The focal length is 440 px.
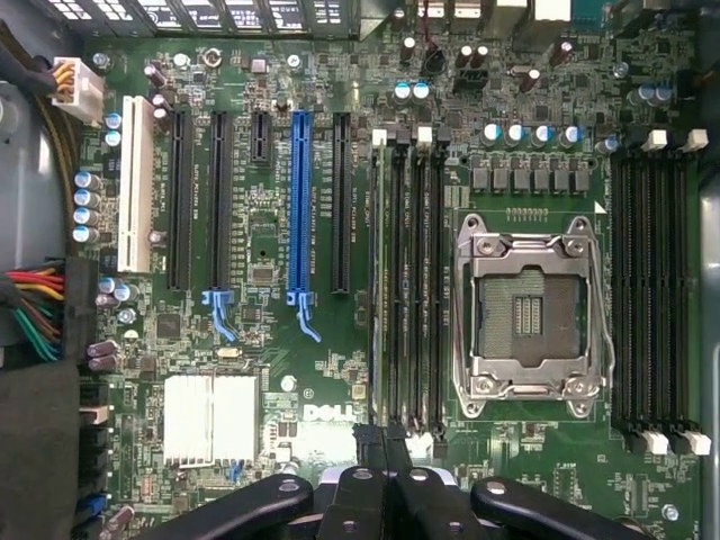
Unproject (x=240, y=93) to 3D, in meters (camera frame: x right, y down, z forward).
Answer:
(-0.062, -0.094, 0.228)

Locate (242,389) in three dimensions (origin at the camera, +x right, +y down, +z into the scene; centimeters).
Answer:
(-5.7, 5.6, 21.6)

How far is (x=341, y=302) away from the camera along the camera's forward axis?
0.225 m

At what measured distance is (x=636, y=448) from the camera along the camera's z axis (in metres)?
0.207

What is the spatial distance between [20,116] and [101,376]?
0.127 meters

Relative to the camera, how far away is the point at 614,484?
0.735ft

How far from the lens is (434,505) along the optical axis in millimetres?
86

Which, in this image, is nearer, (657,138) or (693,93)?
(657,138)

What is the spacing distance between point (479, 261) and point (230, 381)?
13.6 centimetres

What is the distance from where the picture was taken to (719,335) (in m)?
0.218

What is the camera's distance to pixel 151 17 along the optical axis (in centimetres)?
21.4

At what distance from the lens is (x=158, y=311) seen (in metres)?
0.225

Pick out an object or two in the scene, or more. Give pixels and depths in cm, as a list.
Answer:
- motherboard (336, 360): 22.4 cm

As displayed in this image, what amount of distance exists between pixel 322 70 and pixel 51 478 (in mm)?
225

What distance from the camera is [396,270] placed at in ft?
0.737

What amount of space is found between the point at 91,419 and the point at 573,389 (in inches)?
9.32
